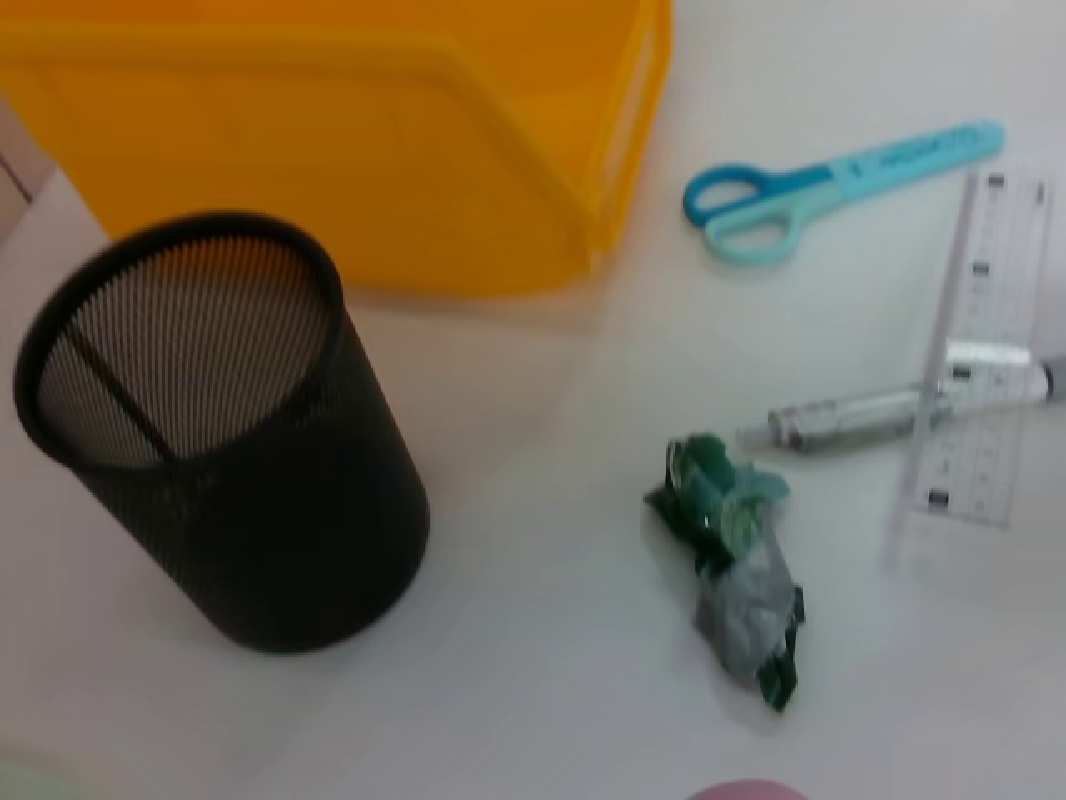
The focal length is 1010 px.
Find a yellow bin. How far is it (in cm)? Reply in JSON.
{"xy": [453, 142], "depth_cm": 31.0}
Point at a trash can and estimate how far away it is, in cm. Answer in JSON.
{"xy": [194, 374], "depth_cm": 30.3}
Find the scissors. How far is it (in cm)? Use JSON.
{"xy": [790, 199], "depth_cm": 38.0}
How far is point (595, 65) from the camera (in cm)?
40.9
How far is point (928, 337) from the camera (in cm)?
34.3
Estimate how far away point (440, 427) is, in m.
0.352
